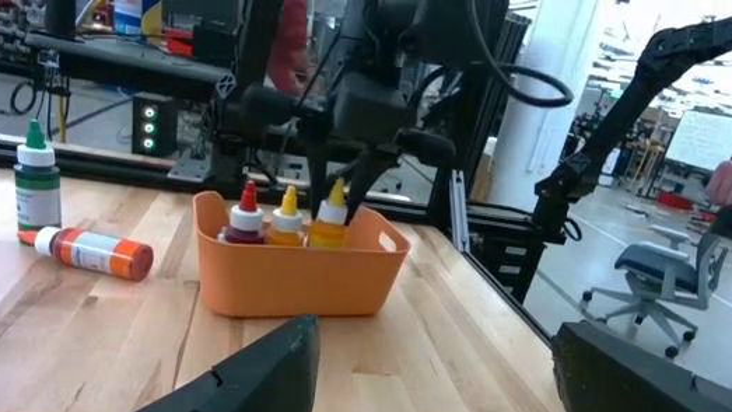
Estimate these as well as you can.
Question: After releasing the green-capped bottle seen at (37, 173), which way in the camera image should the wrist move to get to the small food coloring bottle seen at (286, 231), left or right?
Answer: Right.

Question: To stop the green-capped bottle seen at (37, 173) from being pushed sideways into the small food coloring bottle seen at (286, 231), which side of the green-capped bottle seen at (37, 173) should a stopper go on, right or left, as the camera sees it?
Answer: Right.

